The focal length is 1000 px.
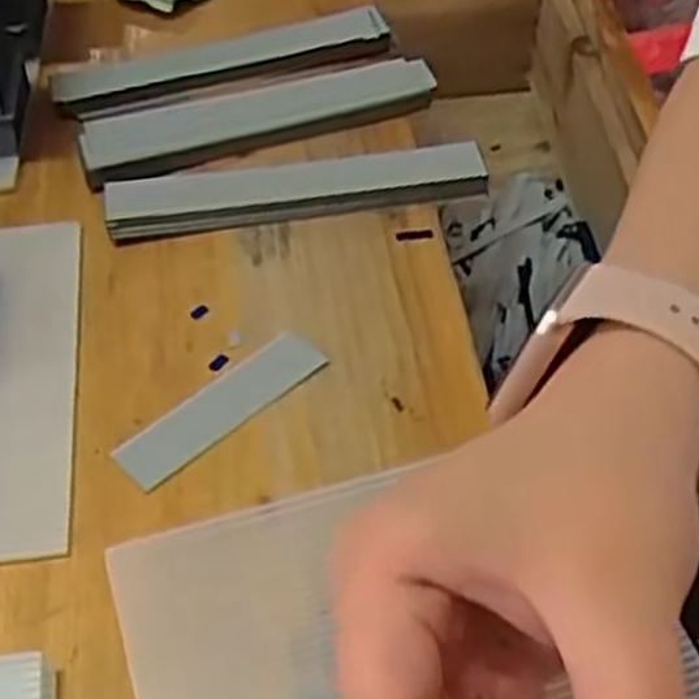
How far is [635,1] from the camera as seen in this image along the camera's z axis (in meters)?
2.244

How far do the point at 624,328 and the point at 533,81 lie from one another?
563 millimetres

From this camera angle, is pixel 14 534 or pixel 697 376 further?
pixel 14 534

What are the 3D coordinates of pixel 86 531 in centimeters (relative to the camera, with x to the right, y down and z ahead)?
(-8.5, 5.9, 31.9)

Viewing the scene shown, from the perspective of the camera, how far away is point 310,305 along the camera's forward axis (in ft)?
1.267

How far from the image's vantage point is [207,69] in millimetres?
481

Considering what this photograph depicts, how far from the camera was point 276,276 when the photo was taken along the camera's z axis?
1.304 ft

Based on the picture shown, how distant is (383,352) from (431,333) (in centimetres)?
2.0

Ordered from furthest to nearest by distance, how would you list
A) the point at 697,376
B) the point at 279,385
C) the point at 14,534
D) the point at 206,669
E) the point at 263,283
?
the point at 263,283 → the point at 279,385 → the point at 14,534 → the point at 206,669 → the point at 697,376

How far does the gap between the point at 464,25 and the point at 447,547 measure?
1.937 ft

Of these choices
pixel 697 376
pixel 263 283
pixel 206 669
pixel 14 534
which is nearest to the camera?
pixel 697 376

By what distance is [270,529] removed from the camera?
31.5 centimetres

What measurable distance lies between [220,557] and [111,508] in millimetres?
43

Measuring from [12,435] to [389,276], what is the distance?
0.155 meters

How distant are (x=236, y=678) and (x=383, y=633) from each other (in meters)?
0.107

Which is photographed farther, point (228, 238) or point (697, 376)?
point (228, 238)

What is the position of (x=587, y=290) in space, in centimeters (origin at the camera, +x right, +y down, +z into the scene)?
(5.8, -1.4, 24.9)

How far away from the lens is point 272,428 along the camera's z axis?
346 mm

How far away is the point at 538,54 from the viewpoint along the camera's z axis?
29.63 inches

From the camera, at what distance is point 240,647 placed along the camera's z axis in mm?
286

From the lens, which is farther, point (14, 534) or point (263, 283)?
point (263, 283)

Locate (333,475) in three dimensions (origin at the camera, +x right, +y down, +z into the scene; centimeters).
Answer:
(-0.5, 4.2, 33.1)

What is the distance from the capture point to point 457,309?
385mm
